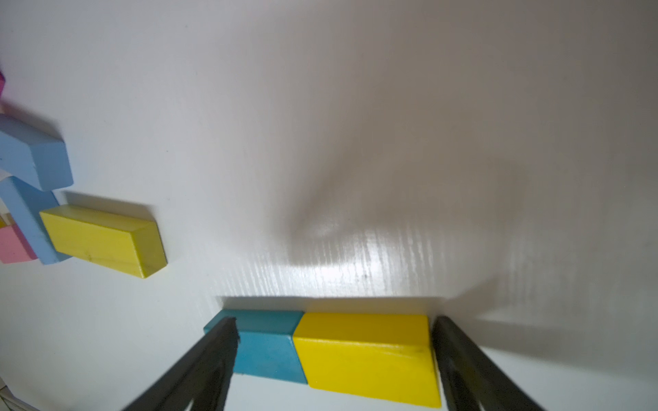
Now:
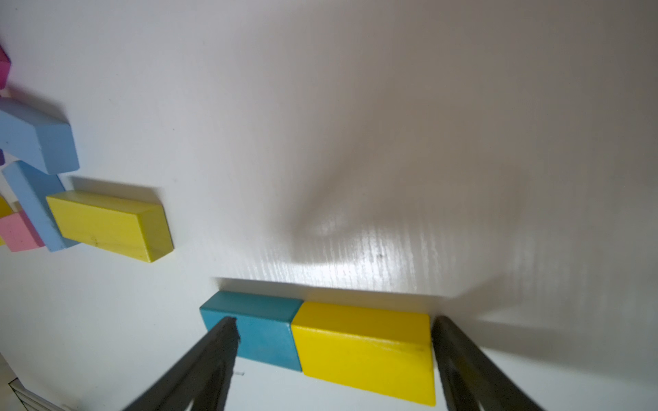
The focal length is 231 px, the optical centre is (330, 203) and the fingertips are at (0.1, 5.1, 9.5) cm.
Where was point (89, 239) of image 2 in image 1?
[83, 254]
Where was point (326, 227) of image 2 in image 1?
[324, 237]
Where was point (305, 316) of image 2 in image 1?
[307, 327]
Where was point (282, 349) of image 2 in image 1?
[286, 362]
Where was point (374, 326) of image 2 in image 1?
[372, 332]
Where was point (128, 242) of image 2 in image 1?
[122, 258]
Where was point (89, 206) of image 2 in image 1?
[83, 222]
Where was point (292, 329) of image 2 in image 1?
[294, 342]
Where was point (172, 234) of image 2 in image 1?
[166, 250]
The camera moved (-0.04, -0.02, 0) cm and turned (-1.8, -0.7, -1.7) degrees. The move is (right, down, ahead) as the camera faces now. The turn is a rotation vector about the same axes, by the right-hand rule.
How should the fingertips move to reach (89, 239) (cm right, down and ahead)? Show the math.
Match in image 1: (83, 254)
Lens distortion: small
Corrected for the turn = (83, 254) rotated by (1.8, 0.7, 1.7) degrees = (89, 239)
Shift in x = 89 - 89 = 0 px, too small to triangulate
Depth ≈ 13.8 cm
Right of the camera ≈ -14.5 cm
Down from the camera ≈ 2.0 cm
From the fingertips = (right, down, depth) - fingertips = (-14.5, 2.0, 13.8) - (0.1, 5.1, 9.5) = (-14.6, -3.1, 4.3) cm
Would closing now pinch that exact spot? no
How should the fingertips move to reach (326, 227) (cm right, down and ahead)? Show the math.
Match in image 1: (324, 237)
Lens distortion: small
Corrected for the turn = (324, 237) rotated by (1.8, 0.7, 1.7) degrees = (326, 229)
Shift in y = 229 - 227 = 2 px, too small to triangulate
Depth ≈ 9.8 cm
Right of the camera = (x - centre x) · depth / focal length = (326 - 330) · 9.8 / 231 = -0.2 cm
Down from the camera = (y - centre y) · depth / focal length = (227 - 203) · 9.8 / 231 = 1.0 cm
From the fingertips = (right, down, depth) - fingertips = (-0.2, 1.0, 9.8) - (0.1, 5.1, 9.5) = (-0.3, -4.1, 0.3) cm
Would closing now pinch that exact spot? no
